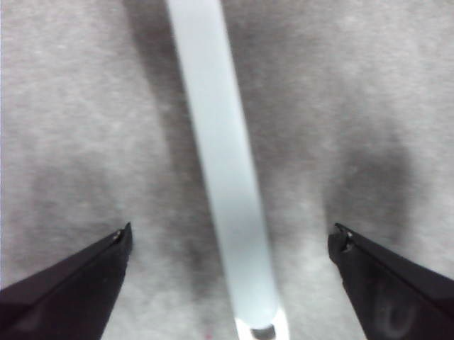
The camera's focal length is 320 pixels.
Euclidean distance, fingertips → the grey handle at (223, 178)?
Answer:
25 mm
